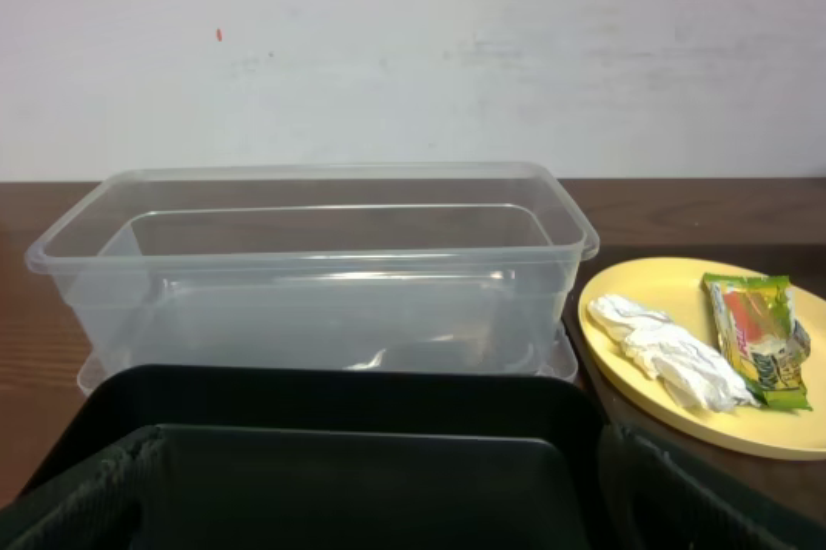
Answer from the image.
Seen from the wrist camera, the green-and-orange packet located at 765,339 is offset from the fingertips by 26 cm to the right.
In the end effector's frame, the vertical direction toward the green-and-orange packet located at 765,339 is down.
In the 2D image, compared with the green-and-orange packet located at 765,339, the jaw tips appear lower.
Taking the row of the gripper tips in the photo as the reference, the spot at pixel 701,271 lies above it.
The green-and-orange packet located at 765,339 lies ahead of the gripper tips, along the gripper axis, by 21 cm.
